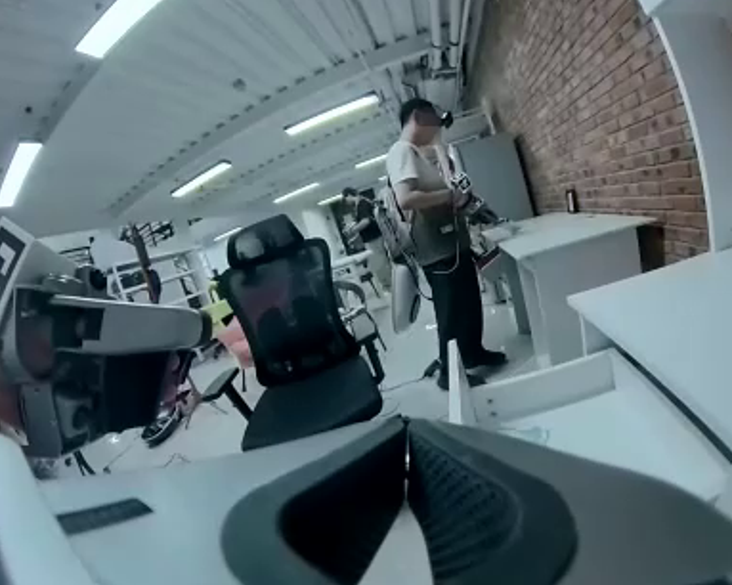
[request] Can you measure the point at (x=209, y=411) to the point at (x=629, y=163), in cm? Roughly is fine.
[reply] 334 centimeters
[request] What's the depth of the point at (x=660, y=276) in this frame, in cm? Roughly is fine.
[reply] 38 centimeters
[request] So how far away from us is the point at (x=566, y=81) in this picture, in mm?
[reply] 1069 millimeters
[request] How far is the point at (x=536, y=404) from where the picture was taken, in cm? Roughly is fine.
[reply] 50 centimeters
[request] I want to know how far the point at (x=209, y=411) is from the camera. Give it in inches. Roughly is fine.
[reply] 93 inches
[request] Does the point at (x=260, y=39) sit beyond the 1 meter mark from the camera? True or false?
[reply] true
